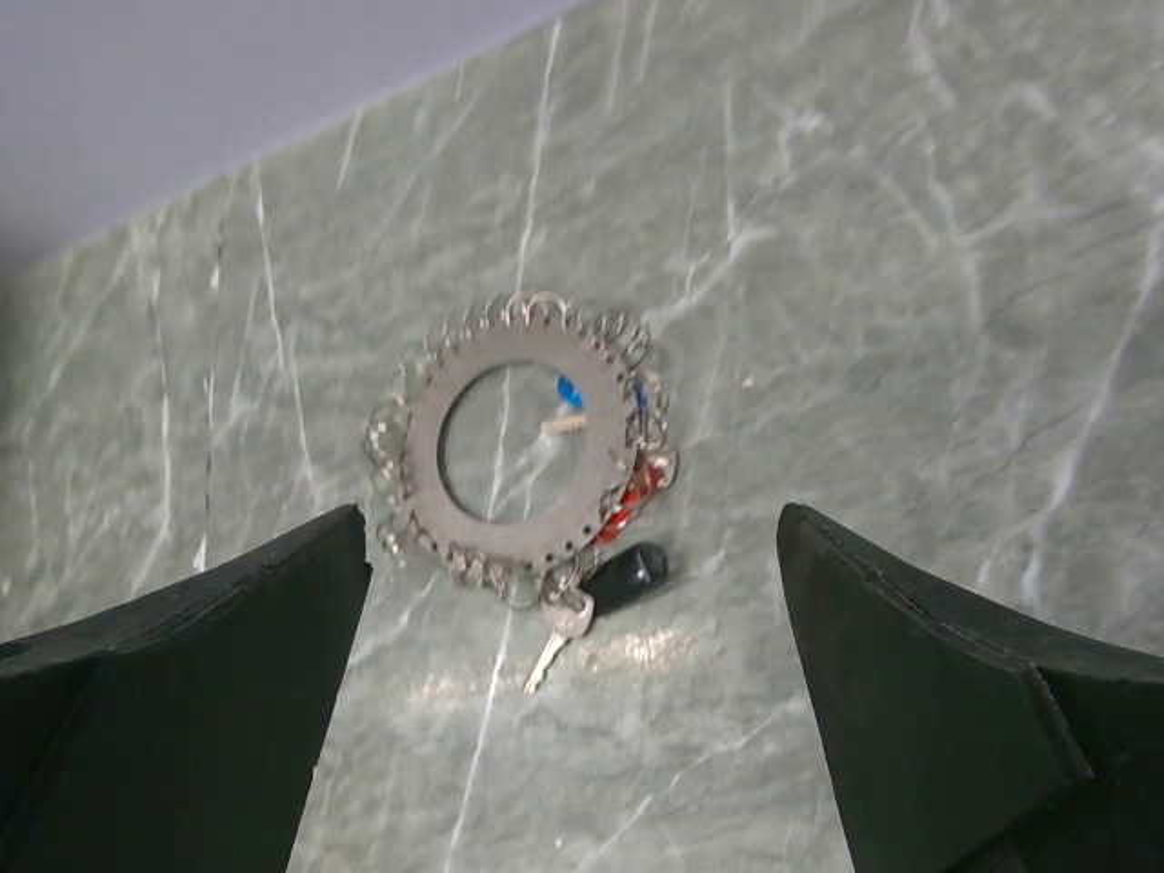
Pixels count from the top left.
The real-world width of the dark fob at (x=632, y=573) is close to 2.2 cm.
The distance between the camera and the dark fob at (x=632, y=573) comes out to 31.4 cm.
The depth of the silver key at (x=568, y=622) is 33.0 cm.
